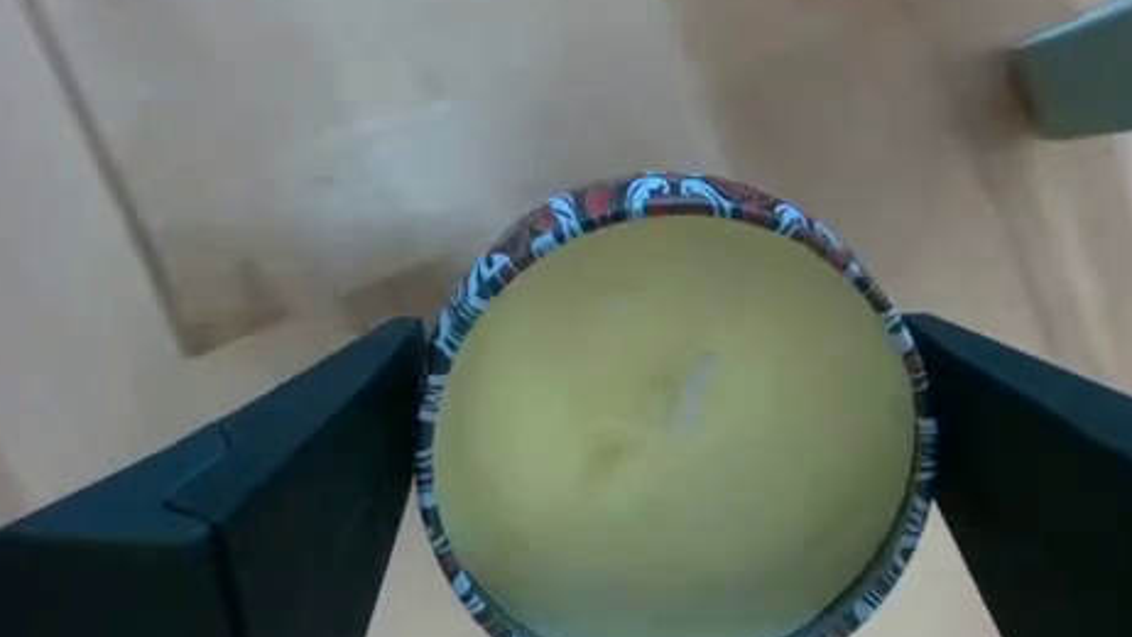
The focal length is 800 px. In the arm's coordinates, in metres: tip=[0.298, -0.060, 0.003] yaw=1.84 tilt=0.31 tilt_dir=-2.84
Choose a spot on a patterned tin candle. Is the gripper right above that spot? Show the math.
Patterned tin candle: at (677, 429)
Where the gripper would land: (681, 359)
Gap right in the image ≈ -0.002 m
Gap up in the image ≈ -0.006 m
Image right, in the arm's axes = (cos(yaw), sin(yaw)) = (cos(1.84), sin(1.84)) = (-0.266, 0.964)
Image up, in the arm's axes = (-sin(yaw), cos(yaw)) = (-0.964, -0.266)
Move = gap right × image right + gap up × image up = -0.002 × (-0.266, 0.964) + (-0.006) × (-0.964, -0.266) = (0.006, 0.000) m
Target = tip + move = (0.298, -0.060) + (0.006, 0.000) = (0.304, -0.060) m
Distance to move = √(0.006² + 0.000²) = 0.006 m
Lined up (within 0.02 m)? 0.006 < 0.02, so yes
